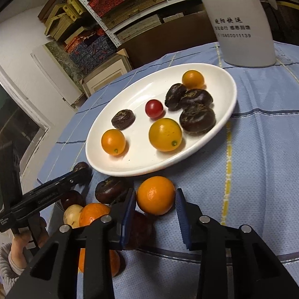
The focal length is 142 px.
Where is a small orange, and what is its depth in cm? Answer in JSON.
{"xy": [155, 199], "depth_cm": 11.3}
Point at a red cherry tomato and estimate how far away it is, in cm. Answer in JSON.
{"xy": [154, 109], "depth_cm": 20.0}
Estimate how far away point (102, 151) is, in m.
0.22
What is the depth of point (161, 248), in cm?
11.3
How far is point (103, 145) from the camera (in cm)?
19.0
